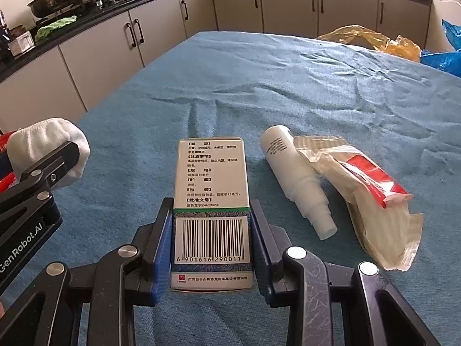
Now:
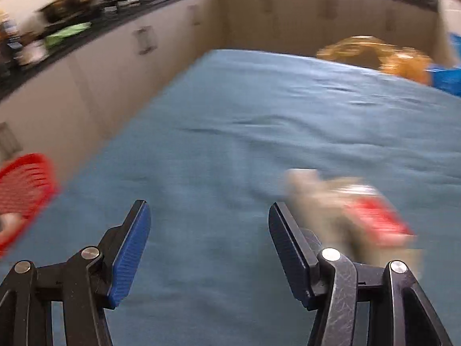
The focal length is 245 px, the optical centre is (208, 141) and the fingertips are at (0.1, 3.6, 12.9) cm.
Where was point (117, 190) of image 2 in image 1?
[86, 159]
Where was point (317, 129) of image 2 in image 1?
[301, 96]
